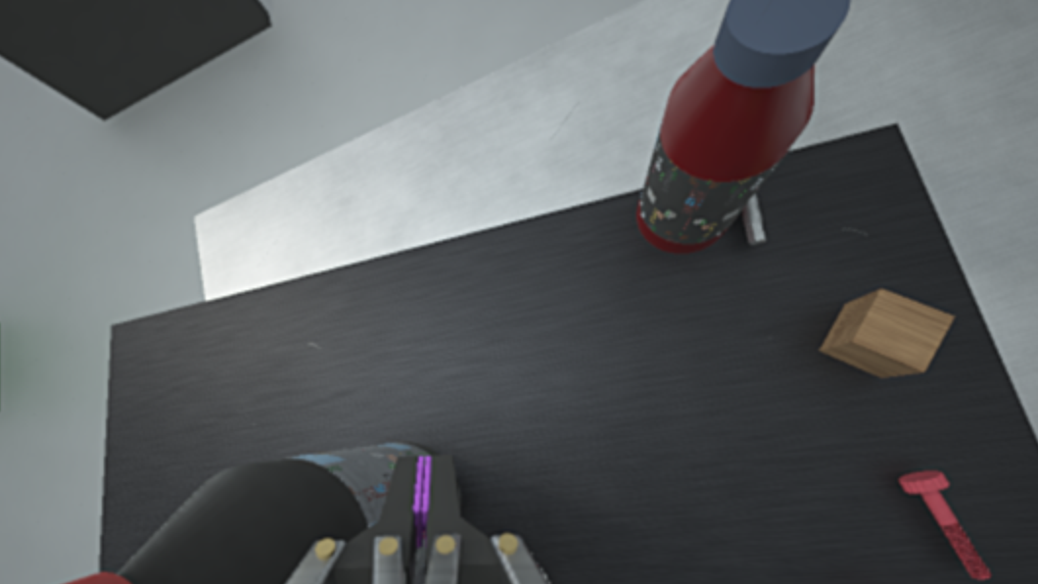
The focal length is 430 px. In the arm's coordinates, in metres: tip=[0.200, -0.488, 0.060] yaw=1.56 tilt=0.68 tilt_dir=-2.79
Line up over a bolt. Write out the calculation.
Bolt: pixel (944, 518)
Going straight down, the gripper lands at: (493, 448)
Gap right in the picture: about 0.195 m
Gap up in the picture: about -0.029 m
Picture right, in the arm's axes = (cos(yaw), sin(yaw)) = (cos(1.56), sin(1.56)) = (0.011, 1.000)
Picture up, in the arm's axes = (-sin(yaw), cos(yaw)) = (-1.000, 0.011)
Move = gap right * picture right + gap up * picture up = 0.195 * (0.011, 1.000) + (-0.029) * (-1.000, 0.011) = (0.031, 0.195) m
New position = tip + move = (0.200, -0.488) + (0.031, 0.195) = (0.231, -0.293) m
Distance to move = sqrt(0.031^2 + 0.195^2) = 0.197 m
Already lined up (within 0.02 m)? 0.197 >= 0.02, so no
